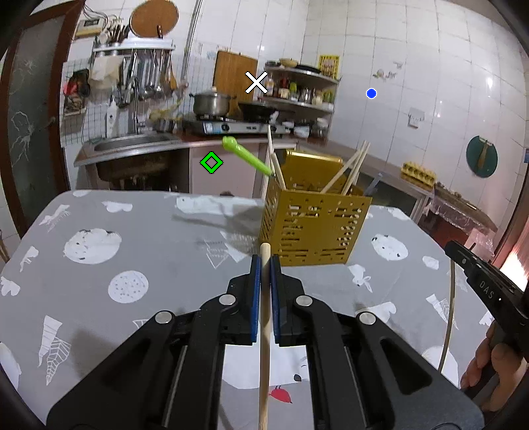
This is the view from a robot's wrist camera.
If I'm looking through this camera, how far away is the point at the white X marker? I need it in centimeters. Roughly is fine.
168

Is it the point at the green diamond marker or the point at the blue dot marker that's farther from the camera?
point at the blue dot marker

